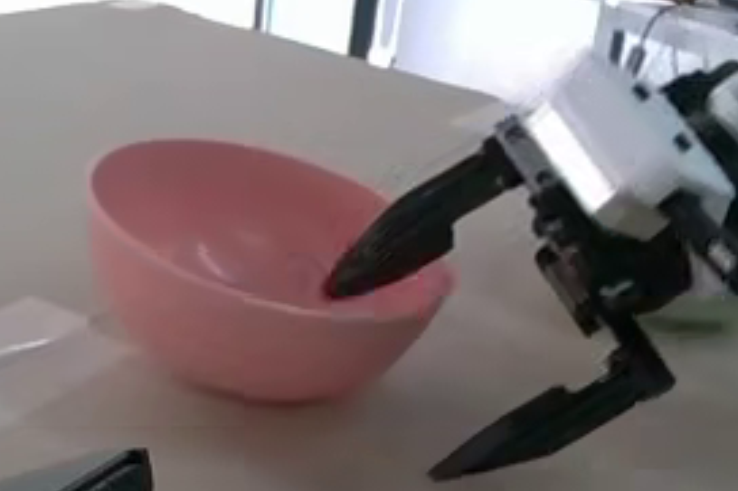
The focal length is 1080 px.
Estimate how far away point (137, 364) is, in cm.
39.9
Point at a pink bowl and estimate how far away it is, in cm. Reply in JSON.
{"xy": [215, 234], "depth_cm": 42.6}
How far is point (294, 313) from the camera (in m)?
0.335
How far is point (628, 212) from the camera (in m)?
0.324
